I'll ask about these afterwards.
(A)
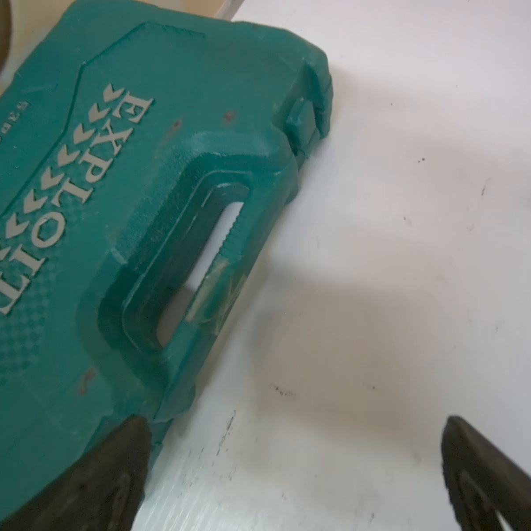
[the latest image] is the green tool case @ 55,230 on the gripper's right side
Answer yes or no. no
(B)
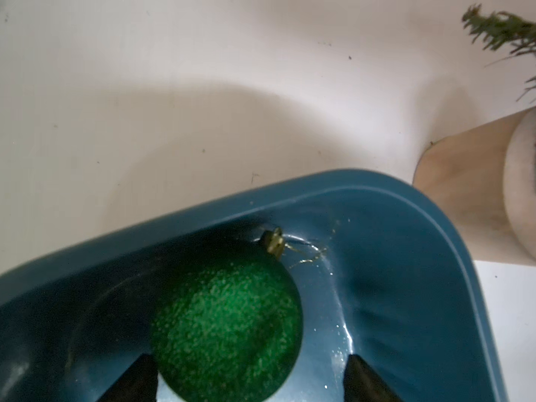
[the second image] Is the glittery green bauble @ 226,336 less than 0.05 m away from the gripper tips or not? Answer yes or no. yes
